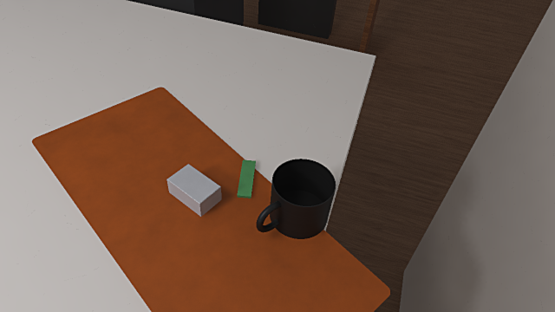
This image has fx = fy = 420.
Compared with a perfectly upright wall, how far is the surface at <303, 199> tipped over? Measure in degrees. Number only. 90
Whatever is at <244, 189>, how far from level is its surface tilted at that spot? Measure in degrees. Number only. 0
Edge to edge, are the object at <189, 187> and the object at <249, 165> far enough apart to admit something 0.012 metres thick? Yep
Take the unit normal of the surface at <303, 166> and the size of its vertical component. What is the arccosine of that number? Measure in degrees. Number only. 90
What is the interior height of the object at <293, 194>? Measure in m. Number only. 0.071
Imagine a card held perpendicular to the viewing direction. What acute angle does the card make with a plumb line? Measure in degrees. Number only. 45
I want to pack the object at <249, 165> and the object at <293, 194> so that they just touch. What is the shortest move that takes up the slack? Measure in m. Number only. 0.035
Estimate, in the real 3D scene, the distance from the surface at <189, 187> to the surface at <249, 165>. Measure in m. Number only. 0.119
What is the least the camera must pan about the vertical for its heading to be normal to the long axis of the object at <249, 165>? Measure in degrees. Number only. 87
